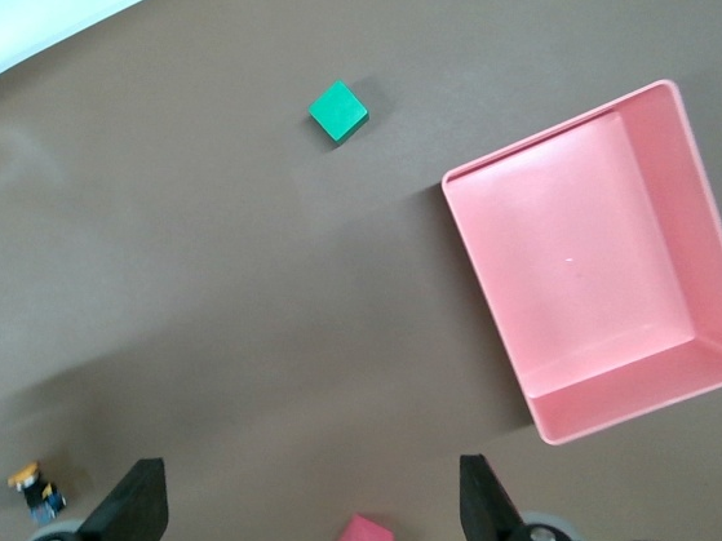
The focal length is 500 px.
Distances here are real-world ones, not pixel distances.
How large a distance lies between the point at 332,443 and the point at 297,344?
14.6cm

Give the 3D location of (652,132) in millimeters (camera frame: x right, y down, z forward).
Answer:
(318, -150, 552)

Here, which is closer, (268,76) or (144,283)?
(268,76)

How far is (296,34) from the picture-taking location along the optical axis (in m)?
0.594

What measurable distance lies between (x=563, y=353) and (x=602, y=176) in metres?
0.222

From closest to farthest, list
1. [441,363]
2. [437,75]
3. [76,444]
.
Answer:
[437,75] → [441,363] → [76,444]

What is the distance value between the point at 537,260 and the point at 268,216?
0.339 metres

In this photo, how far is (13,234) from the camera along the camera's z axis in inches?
25.53

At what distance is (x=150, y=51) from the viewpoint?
605 millimetres

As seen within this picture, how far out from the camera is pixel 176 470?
2.260 ft

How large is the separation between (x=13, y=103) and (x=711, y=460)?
3.301 ft

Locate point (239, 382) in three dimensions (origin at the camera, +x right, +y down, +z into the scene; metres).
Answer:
(-0.163, 0.151, 0.664)

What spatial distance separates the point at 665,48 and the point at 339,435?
61.2 centimetres

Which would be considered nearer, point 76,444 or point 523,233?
point 523,233

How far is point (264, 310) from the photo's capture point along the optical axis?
2.125 feet

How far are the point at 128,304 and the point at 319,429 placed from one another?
306 millimetres

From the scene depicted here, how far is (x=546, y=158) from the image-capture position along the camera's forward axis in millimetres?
601

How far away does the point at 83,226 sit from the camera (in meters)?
0.642

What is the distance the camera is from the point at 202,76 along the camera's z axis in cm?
60.7

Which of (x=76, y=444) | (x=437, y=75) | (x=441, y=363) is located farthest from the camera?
(x=76, y=444)

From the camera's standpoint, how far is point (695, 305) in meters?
0.604

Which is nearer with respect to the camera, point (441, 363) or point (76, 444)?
point (441, 363)

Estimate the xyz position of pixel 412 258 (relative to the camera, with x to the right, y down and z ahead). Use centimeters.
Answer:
(6.4, -1.4, 62.8)
